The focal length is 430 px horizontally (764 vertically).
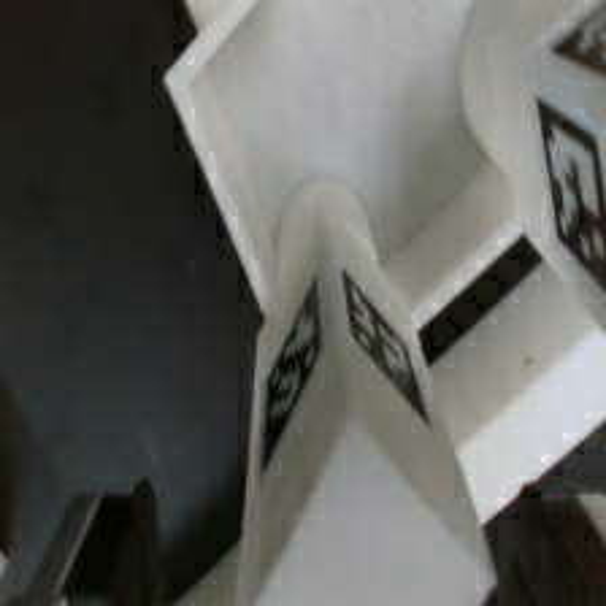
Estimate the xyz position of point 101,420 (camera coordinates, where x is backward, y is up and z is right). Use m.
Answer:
(-0.163, -0.026, -0.078)

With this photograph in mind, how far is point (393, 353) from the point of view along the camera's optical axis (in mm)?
94

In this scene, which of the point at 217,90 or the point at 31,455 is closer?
the point at 217,90

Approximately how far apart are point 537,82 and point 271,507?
7.3 cm

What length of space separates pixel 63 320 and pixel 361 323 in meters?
0.12

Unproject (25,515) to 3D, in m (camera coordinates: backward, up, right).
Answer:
(-0.173, -0.049, -0.114)

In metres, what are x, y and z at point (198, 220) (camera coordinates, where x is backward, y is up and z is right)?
(-0.146, 0.015, -0.037)

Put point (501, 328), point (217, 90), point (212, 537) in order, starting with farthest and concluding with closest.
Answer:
point (212, 537), point (501, 328), point (217, 90)

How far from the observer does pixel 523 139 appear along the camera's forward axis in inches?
4.04

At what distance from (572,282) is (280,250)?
8.1 cm

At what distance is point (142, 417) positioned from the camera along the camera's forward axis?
0.16m

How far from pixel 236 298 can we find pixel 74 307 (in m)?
0.06

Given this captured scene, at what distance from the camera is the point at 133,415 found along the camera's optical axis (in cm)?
16.3

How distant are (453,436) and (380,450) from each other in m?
0.10

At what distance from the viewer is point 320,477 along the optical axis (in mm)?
63

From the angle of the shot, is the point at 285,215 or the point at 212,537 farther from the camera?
the point at 212,537

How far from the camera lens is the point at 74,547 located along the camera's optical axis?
69 millimetres

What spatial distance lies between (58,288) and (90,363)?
1.9 centimetres

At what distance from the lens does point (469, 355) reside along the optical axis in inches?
6.26

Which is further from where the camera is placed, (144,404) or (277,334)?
(144,404)

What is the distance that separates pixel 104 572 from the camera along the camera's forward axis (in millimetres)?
70

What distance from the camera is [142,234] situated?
0.15 metres

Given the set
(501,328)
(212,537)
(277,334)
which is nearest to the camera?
(277,334)
